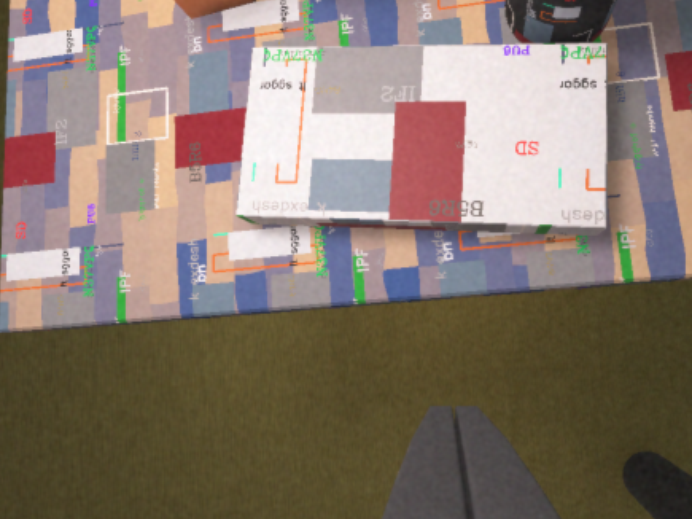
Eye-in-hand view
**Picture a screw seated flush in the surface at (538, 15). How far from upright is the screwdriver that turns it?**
90 degrees

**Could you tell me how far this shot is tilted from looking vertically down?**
14 degrees

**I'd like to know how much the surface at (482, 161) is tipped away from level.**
0 degrees

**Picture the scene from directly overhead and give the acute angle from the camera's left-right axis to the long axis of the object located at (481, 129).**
4 degrees

